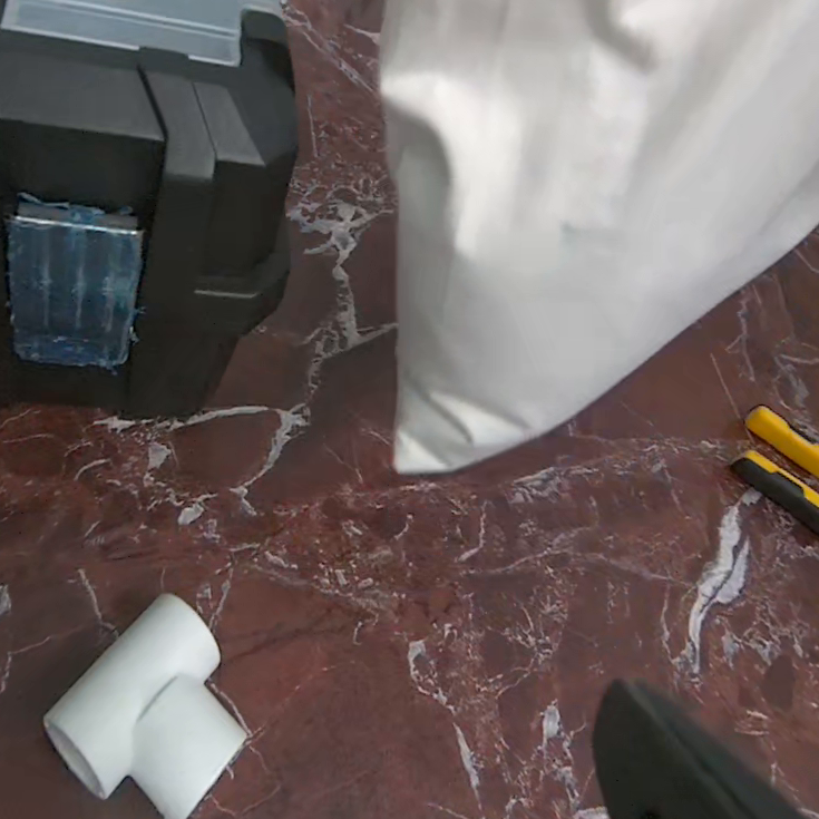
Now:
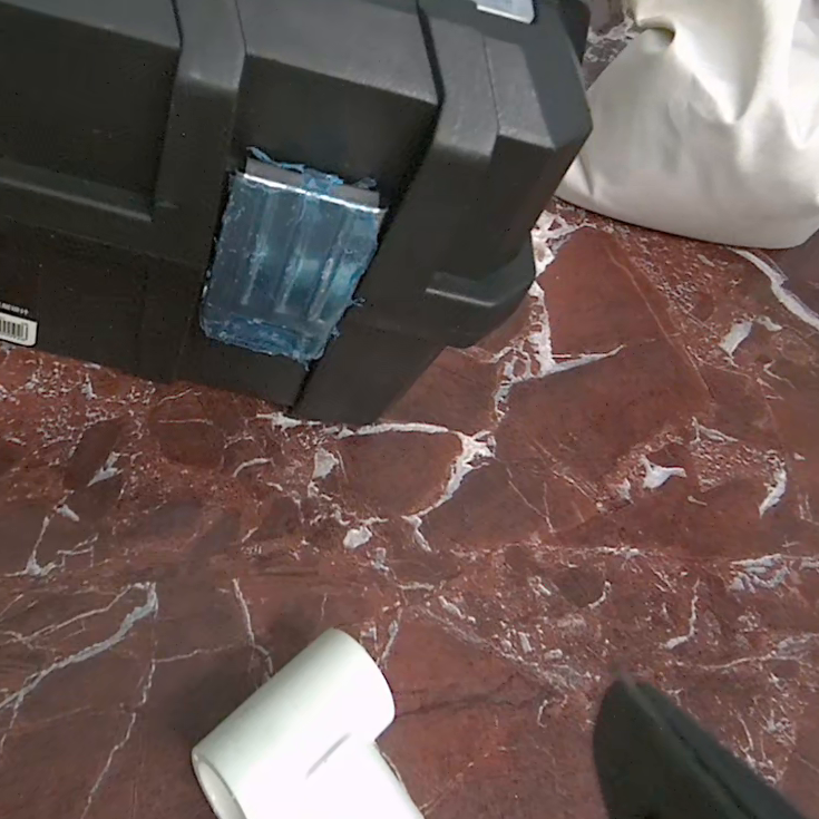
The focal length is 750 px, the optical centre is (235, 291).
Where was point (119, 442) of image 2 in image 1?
out of view
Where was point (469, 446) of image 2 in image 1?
[287, 419]
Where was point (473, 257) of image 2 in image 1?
[230, 259]
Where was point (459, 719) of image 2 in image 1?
[286, 651]
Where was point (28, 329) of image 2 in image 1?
out of view
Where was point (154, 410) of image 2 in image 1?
out of view
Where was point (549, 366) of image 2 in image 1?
[355, 339]
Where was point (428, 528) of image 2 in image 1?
[253, 496]
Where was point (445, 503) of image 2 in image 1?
[267, 471]
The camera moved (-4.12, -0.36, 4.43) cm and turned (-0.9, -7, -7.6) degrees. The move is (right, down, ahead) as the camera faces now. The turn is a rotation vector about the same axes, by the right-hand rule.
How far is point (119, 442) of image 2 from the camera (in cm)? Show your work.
Match in image 1: out of view, so can't triangulate
Depth by eye ≈ 31.2 cm
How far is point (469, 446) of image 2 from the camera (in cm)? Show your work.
Match in image 1: (287, 419)
Lens distortion: small, but non-square pixels can throw off triangulation
Depth by eye ≈ 34.4 cm
